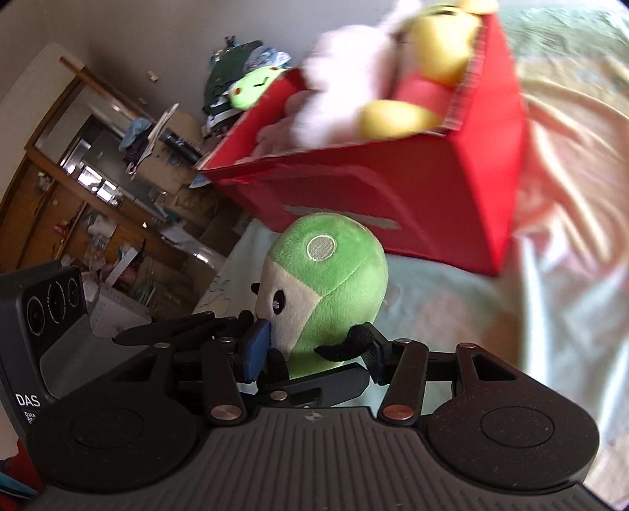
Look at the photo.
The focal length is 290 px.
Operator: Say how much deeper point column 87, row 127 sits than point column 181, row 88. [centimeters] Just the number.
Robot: 151.5
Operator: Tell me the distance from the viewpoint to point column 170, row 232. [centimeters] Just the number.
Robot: 297.3
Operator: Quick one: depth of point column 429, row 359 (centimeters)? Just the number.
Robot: 8.8
